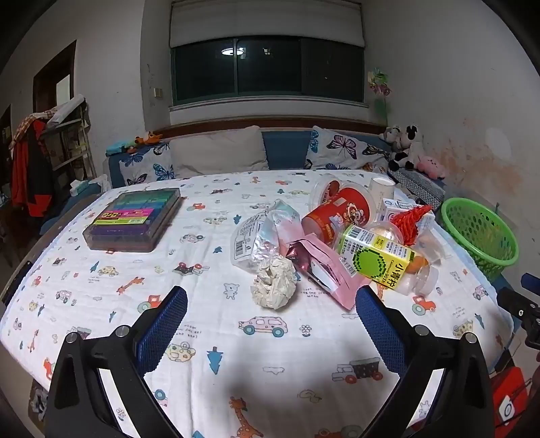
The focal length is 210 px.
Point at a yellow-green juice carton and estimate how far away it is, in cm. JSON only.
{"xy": [378, 259], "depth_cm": 24.4}
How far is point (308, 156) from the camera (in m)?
1.275
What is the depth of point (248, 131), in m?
1.181
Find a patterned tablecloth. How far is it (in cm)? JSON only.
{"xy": [236, 336], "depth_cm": 20.7}
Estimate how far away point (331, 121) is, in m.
1.477
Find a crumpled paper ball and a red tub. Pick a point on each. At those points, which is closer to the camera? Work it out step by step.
Crumpled paper ball: pixel (274, 283), depth ≈ 22.2 cm
Red tub: pixel (340, 211), depth ≈ 30.7 cm
Comparison: 22.2 < 30.7
Answer: crumpled paper ball
